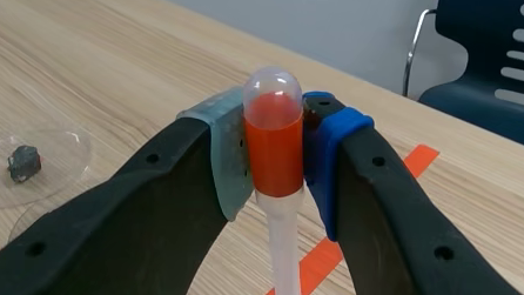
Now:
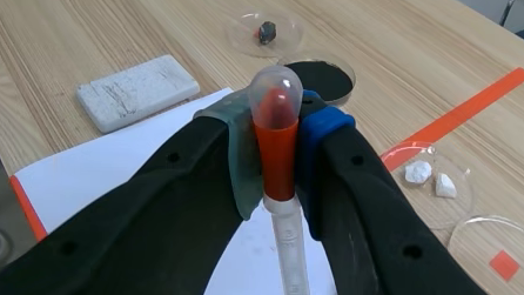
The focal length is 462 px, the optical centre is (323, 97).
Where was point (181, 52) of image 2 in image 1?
out of view
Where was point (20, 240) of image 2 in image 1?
out of view
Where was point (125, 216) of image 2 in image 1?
on the gripper
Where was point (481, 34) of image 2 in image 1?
[363, 107]
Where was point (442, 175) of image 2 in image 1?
out of view
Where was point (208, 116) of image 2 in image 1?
on the gripper
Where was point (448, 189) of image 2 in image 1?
out of view
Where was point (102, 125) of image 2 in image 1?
out of view
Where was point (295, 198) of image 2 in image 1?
on the gripper
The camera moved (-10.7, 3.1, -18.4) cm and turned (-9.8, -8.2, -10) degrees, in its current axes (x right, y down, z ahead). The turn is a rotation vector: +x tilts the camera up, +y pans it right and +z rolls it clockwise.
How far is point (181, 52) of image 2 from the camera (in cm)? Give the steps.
Match in image 1: out of view, so can't triangulate
Depth: about 52.9 cm
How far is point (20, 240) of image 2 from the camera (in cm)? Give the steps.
Match in image 1: out of view, so can't triangulate
Depth: about 100.9 cm
